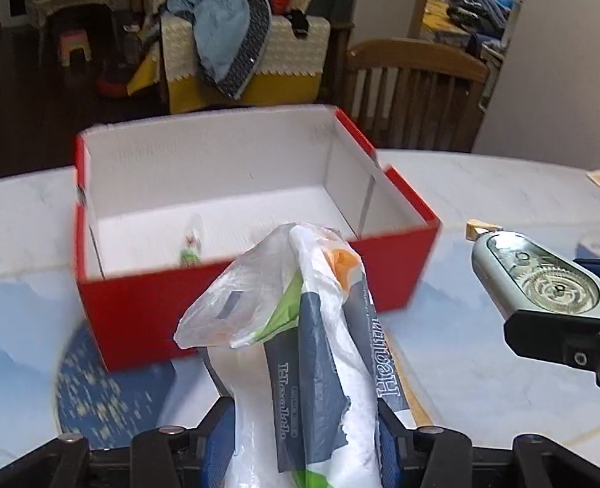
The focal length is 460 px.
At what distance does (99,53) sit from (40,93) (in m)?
0.71

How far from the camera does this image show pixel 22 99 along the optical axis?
2348mm

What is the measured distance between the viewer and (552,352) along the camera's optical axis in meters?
0.15

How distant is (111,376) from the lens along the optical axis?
0.34 meters

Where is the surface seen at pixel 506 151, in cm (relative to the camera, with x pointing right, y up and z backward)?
(57.8, 27.2, -119.2)

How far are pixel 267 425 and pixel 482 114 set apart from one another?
134.4 cm

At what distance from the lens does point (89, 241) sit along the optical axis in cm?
33.7

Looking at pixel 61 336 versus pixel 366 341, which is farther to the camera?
pixel 61 336

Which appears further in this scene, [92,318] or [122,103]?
[122,103]

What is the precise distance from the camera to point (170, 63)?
1746 mm

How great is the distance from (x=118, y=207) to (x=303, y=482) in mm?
436

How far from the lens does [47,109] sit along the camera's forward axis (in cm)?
225.9

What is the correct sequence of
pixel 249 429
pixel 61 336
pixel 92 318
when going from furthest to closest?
pixel 61 336, pixel 92 318, pixel 249 429

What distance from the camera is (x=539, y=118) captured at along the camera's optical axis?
1053mm

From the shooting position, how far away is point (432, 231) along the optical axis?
1.202 feet

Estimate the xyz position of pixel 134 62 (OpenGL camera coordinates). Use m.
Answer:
(-0.934, 1.059, -2.380)

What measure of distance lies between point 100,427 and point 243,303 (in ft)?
0.79

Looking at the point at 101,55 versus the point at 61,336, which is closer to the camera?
the point at 61,336

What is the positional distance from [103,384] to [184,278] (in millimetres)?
126

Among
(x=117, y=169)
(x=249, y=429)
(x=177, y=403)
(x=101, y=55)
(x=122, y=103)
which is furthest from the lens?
(x=101, y=55)

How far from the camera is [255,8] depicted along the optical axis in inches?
67.61

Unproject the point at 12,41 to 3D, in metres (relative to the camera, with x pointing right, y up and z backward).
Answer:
(-2.546, 1.899, -3.257)

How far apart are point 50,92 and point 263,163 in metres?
2.56
